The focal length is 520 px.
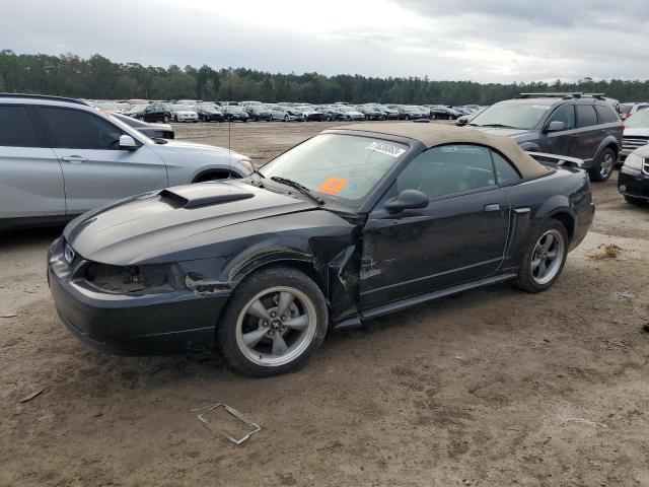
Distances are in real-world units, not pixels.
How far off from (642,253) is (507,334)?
338 centimetres

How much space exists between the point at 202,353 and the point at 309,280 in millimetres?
797

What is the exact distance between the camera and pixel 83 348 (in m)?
3.76

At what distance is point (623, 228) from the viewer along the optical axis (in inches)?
301

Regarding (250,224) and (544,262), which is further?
(544,262)

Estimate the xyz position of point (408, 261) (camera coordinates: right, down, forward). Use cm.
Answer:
(61, 13, 382)

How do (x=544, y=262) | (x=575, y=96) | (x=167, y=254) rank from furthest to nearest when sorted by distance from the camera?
(x=575, y=96) → (x=544, y=262) → (x=167, y=254)

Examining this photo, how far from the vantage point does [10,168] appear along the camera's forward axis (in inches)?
224

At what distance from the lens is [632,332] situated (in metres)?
4.21

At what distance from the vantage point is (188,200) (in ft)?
12.2

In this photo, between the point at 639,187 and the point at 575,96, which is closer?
the point at 639,187

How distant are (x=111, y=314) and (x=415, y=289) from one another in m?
2.14

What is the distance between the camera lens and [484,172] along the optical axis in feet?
14.5

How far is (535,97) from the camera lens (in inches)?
436

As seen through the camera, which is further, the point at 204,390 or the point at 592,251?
the point at 592,251

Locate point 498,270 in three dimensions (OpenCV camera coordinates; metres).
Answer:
(1.50, 0.23, 4.52)

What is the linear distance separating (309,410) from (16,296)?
321 cm

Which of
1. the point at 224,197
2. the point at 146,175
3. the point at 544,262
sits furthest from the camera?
the point at 146,175

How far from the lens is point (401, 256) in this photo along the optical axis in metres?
3.77

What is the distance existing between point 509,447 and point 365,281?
1.39 m

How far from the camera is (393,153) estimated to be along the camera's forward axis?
3.97 metres

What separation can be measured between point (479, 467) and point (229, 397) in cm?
147

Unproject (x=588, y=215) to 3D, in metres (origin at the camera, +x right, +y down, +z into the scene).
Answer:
(2.63, -0.28, 5.22)
